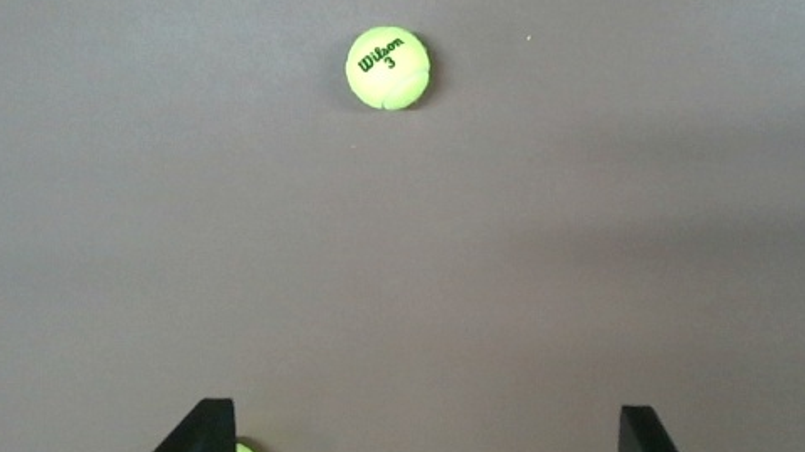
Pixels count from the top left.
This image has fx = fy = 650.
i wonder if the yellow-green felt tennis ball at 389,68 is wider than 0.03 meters yep
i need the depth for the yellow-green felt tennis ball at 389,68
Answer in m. The yellow-green felt tennis ball at 389,68 is at a depth of 0.515 meters.
